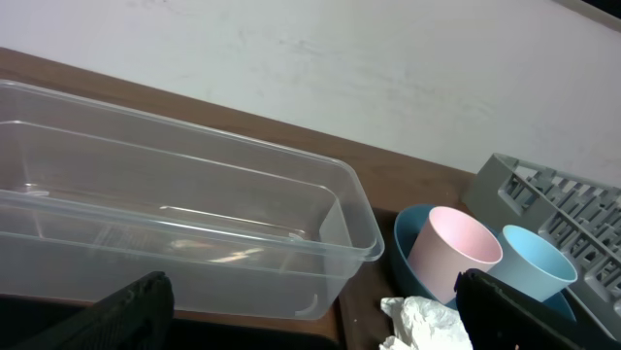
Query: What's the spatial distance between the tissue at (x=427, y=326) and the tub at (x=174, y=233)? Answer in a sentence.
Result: A straight line from the tissue at (x=427, y=326) to the tub at (x=174, y=233) would be 214 mm long.
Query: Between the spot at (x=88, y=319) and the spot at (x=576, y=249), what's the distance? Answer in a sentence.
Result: The segment joining the spot at (x=88, y=319) and the spot at (x=576, y=249) has a length of 511 mm.
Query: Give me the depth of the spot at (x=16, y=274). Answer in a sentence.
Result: The estimated depth of the spot at (x=16, y=274) from the camera is 198 mm.
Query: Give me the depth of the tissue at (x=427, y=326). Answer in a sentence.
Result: The distance between the lens and the tissue at (x=427, y=326) is 262 mm.
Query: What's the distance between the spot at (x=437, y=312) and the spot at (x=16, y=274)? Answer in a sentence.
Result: The distance from the spot at (x=437, y=312) to the spot at (x=16, y=274) is 304 mm.
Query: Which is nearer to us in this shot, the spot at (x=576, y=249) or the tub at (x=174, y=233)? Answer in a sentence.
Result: Of the spot at (x=576, y=249) and the tub at (x=174, y=233), the camera is closer to the tub at (x=174, y=233).
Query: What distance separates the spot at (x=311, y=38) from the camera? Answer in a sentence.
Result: The image puts the spot at (x=311, y=38) at a depth of 524 mm.
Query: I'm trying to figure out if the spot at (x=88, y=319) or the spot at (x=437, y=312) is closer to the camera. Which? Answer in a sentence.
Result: In this photo, of the spot at (x=88, y=319) and the spot at (x=437, y=312), the one closer to the camera is the spot at (x=88, y=319).
